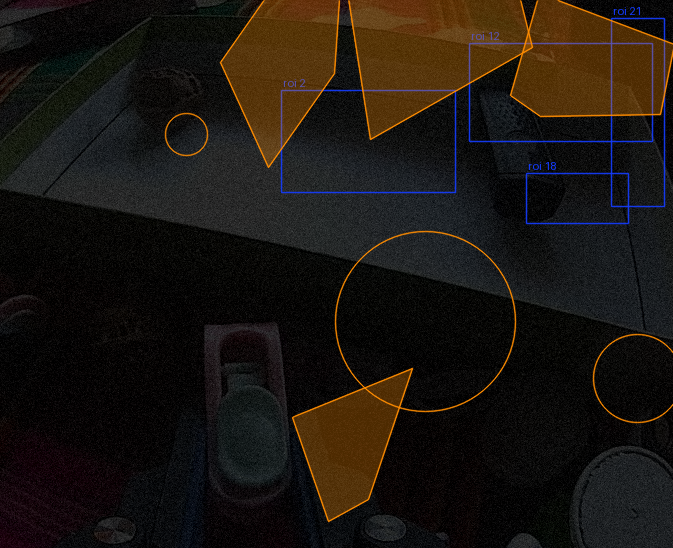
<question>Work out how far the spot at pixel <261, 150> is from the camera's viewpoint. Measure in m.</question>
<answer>Approx. 0.217 m</answer>
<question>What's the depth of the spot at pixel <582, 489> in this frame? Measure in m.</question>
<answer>Approx. 0.100 m</answer>
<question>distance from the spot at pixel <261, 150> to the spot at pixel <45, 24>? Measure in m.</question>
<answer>Approx. 0.231 m</answer>
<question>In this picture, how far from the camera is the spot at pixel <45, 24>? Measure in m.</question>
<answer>Approx. 0.309 m</answer>
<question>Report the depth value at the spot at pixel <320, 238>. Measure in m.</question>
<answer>Approx. 0.184 m</answer>
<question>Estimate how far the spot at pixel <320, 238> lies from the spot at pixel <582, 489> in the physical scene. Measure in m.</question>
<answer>Approx. 0.118 m</answer>
